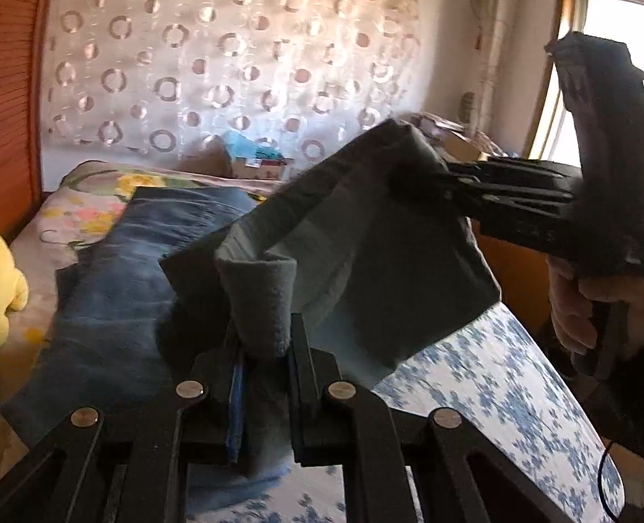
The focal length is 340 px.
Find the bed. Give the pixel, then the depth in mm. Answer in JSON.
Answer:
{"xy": [498, 401], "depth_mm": 356}

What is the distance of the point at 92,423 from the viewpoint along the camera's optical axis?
0.058 meters

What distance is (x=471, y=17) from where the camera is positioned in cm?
181.8

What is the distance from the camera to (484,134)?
1850 mm

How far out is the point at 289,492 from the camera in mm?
218

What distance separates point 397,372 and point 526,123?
6.633ft

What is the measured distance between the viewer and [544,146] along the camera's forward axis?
5.584ft

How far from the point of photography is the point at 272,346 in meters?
0.098

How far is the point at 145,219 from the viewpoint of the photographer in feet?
0.874

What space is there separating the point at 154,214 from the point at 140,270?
0.074 metres

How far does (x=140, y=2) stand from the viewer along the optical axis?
4.024 feet

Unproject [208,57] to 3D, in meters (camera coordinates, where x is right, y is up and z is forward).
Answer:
(-0.582, 1.107, 1.554)

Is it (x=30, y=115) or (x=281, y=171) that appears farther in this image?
(x=281, y=171)

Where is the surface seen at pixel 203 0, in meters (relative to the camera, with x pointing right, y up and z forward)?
(-0.567, 1.379, 1.352)

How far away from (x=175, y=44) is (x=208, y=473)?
1.941 meters

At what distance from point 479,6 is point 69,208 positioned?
2.615m

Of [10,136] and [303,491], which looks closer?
[303,491]

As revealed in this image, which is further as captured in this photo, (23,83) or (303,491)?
(23,83)
